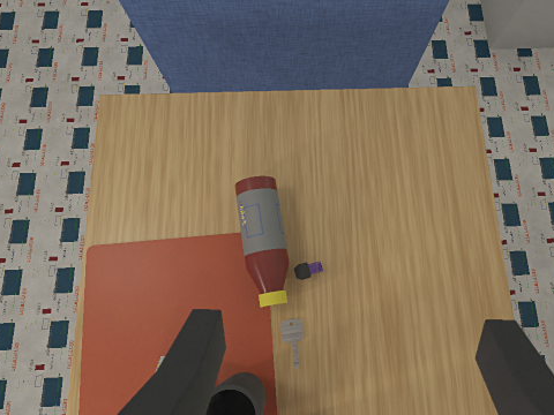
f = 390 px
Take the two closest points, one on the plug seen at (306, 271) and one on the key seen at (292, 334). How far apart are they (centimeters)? 4.4 cm
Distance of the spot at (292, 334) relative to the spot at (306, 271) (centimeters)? 7.3 cm
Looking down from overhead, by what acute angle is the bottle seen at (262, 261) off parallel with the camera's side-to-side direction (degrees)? 81°
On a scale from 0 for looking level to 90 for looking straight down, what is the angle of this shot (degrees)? 75°
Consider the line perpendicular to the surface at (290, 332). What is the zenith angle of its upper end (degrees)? 0°
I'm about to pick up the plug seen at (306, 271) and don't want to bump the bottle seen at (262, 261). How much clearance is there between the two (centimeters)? 0.8 cm
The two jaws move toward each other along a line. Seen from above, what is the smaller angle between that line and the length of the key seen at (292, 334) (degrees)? 80°
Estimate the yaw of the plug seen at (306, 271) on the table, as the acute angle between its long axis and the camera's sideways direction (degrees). 15°
